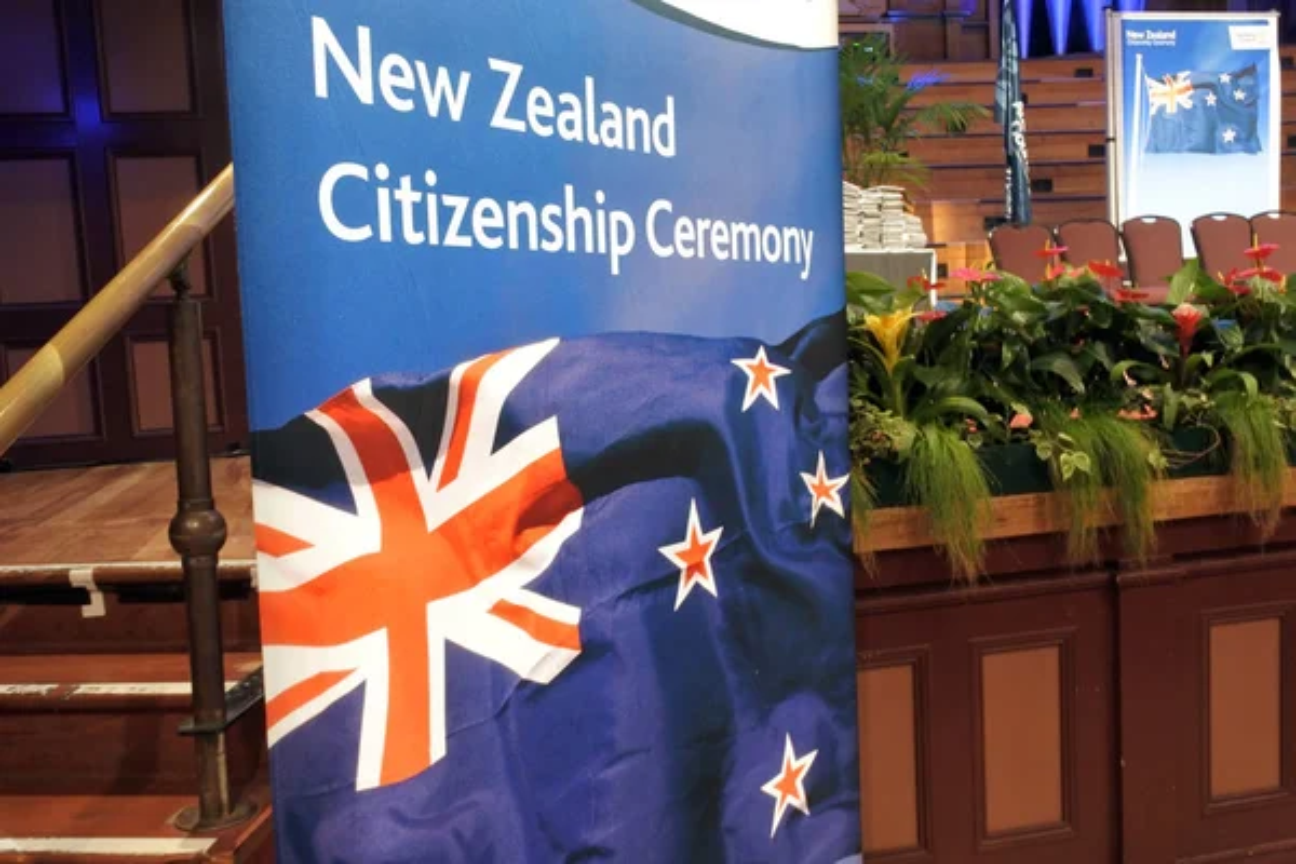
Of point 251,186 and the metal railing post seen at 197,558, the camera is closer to point 251,186.
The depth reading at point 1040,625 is 3.5 m.
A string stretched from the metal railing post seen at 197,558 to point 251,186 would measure 0.9 m.
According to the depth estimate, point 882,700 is 3.5 m from the camera.
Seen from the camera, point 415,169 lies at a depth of 2.4 m.
